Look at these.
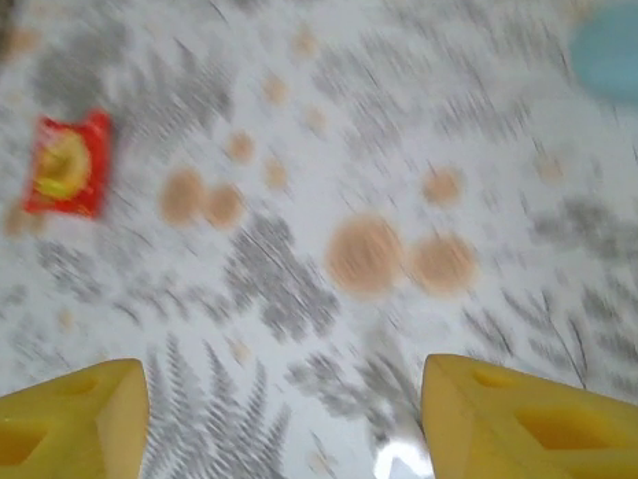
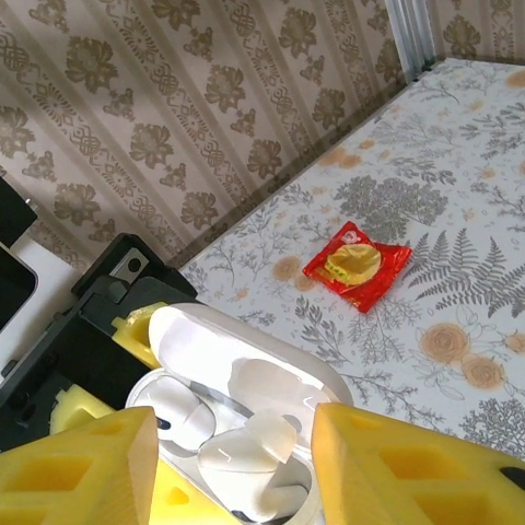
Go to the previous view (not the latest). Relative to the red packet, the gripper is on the right.
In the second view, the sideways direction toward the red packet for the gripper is right.
